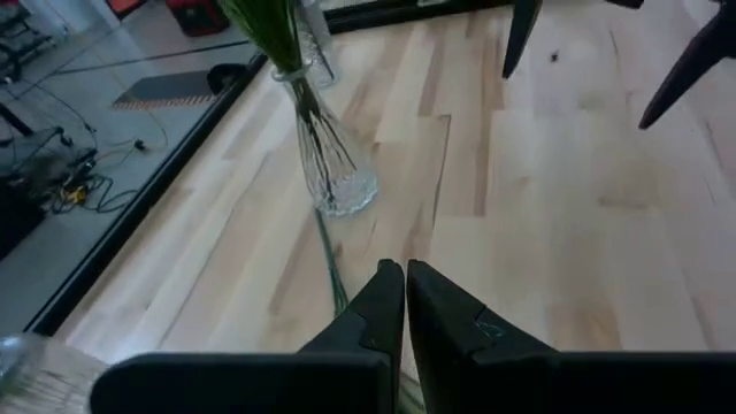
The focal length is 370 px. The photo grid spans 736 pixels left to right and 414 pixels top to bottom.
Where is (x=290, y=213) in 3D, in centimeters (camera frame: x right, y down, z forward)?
(-8.6, 0.3, 39.4)

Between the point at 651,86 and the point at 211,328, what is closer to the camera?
the point at 211,328

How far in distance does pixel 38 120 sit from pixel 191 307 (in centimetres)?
399.6

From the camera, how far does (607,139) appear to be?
34.7cm

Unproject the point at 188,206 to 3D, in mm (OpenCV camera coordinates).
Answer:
(-223, -5, 452)

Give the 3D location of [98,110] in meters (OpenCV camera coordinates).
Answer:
(-2.309, -0.842, 3.117)

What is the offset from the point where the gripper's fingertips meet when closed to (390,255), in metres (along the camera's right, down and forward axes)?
(0.006, 0.020, 0.215)

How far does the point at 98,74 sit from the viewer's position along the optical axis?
377.2 cm

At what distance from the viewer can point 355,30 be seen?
2.213 feet

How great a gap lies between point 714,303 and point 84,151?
334.4 centimetres

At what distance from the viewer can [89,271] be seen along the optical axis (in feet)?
1.307

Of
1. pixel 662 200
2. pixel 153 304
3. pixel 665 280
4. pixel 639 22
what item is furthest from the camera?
pixel 639 22

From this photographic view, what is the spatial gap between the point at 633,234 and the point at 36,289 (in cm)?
237.9

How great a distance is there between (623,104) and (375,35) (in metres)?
0.411

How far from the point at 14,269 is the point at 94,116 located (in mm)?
1609

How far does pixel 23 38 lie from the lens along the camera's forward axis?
4.264 metres

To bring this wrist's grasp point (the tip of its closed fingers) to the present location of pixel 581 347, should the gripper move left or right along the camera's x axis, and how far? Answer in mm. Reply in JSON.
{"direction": "right", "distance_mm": 125}

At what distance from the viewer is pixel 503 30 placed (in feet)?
1.750

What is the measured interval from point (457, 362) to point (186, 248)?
401 mm

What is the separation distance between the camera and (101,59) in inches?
159.81

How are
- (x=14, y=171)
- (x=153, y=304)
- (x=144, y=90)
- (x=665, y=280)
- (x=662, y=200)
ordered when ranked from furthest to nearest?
(x=144, y=90), (x=14, y=171), (x=153, y=304), (x=662, y=200), (x=665, y=280)

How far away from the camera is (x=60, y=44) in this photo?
490.6cm

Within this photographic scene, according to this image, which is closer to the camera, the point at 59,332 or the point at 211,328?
the point at 211,328

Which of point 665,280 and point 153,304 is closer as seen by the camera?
point 665,280

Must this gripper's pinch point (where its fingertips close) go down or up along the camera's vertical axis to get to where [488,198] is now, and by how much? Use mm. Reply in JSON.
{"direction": "up", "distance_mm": 30}

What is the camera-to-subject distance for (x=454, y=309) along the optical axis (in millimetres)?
73

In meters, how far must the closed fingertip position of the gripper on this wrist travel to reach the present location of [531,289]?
0.198
